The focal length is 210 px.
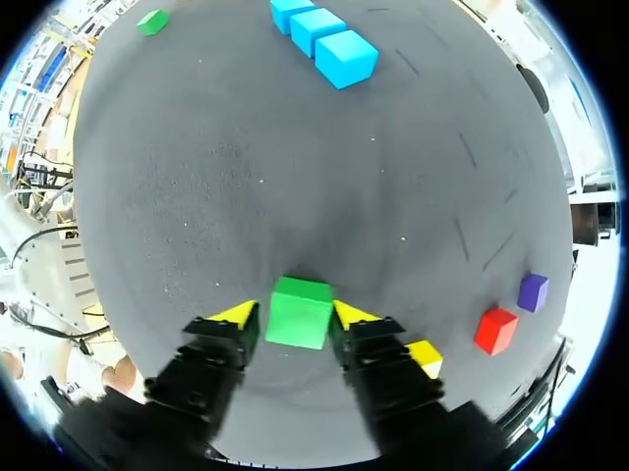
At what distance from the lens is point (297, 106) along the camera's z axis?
0.122 metres

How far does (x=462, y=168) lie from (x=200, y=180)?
191mm

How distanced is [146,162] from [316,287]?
16.0 cm

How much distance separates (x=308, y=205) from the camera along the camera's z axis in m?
0.124

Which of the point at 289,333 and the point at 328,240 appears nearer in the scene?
the point at 289,333

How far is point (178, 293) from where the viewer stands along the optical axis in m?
0.131

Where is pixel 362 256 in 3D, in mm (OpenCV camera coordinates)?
(38, 17, 123)

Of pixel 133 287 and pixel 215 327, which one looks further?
pixel 133 287

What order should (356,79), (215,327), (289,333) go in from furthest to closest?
1. (356,79)
2. (289,333)
3. (215,327)

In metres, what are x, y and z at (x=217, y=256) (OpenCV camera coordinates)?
(-0.054, 0.019, 0.128)

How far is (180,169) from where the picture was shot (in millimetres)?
128

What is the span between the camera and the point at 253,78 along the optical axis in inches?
4.84

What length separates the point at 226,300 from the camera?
0.129 meters

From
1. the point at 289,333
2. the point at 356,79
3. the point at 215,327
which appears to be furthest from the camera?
the point at 356,79

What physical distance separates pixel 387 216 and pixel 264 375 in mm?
147

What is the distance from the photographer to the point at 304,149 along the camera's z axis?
12.3cm

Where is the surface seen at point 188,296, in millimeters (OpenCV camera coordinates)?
(-82, 50, 130)

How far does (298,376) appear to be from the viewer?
5.05 inches

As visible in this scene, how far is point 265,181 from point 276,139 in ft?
0.092

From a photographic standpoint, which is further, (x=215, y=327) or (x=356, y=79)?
(x=356, y=79)

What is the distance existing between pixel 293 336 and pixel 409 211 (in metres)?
0.102

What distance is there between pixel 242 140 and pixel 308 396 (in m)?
0.201

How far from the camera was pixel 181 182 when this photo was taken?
128 mm
